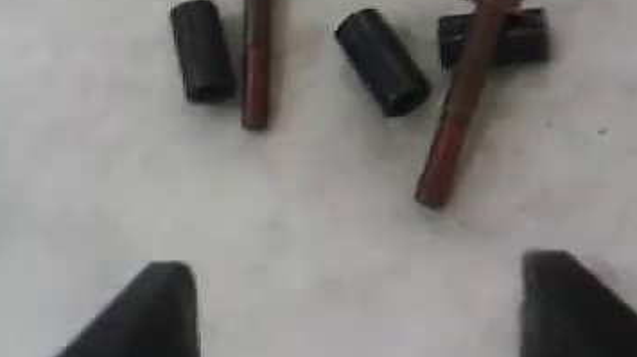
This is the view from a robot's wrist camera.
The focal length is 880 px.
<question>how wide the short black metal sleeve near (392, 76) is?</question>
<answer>1.7 centimetres</answer>
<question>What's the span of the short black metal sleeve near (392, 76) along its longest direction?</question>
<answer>3.6 centimetres</answer>
